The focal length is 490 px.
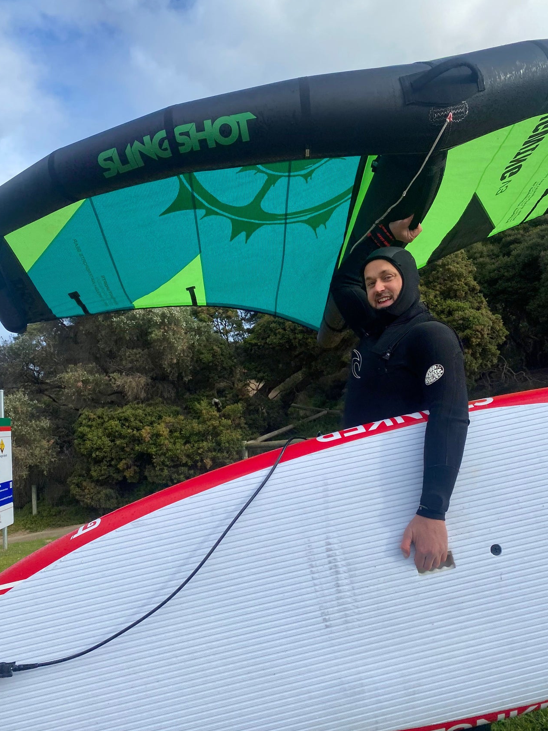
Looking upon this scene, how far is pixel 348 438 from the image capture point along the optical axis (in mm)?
1847

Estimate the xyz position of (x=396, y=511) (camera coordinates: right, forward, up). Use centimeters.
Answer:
(42, 168, -50)

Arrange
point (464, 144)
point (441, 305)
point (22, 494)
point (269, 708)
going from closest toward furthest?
point (269, 708) → point (464, 144) → point (441, 305) → point (22, 494)

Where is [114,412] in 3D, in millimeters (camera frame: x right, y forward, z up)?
(-4696, 14450, -1372)

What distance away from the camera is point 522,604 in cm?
162

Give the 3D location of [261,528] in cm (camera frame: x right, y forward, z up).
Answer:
(-5, 178, -59)

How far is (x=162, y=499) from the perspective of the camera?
6.26 feet

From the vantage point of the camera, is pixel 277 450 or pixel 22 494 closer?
pixel 277 450

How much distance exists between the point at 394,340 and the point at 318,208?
4.72 feet

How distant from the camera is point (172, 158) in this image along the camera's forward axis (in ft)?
5.83

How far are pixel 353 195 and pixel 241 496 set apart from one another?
179 cm

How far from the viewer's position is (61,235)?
7.72ft

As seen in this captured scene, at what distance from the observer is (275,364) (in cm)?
1648

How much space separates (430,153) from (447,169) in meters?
0.79

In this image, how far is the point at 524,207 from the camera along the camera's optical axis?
11.0 ft

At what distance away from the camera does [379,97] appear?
66.4 inches

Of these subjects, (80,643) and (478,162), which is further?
(478,162)

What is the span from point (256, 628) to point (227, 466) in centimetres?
61

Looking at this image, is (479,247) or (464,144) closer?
(464,144)

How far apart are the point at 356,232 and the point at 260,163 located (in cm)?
112

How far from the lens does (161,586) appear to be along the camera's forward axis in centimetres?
173

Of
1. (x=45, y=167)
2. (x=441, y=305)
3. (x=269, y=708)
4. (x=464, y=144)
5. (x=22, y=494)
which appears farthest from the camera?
(x=22, y=494)

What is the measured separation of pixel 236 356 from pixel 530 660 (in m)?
15.3
